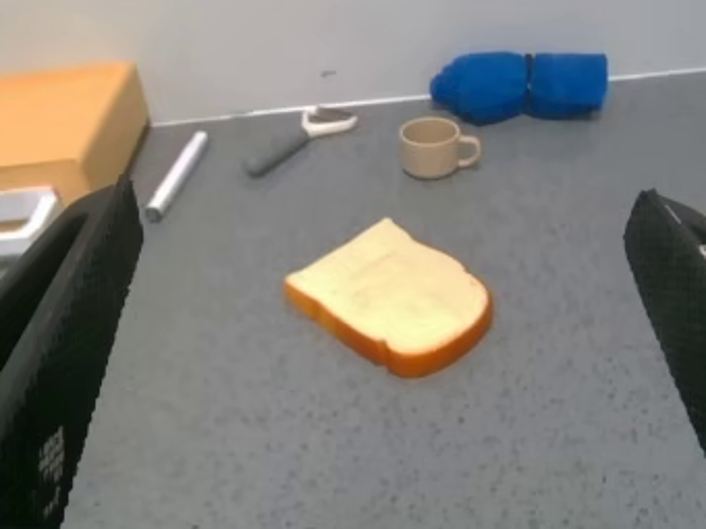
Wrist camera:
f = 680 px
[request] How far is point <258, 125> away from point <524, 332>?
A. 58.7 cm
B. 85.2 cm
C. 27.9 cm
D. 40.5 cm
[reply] D.
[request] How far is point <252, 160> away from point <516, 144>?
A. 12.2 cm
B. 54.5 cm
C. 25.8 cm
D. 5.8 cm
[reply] C.
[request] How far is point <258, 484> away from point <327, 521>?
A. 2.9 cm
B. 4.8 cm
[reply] B.
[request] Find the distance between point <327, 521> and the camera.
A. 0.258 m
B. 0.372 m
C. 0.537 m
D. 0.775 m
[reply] B.
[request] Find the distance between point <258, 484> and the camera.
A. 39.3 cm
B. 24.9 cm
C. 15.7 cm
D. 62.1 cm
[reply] A.
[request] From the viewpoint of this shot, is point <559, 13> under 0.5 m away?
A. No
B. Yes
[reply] A.
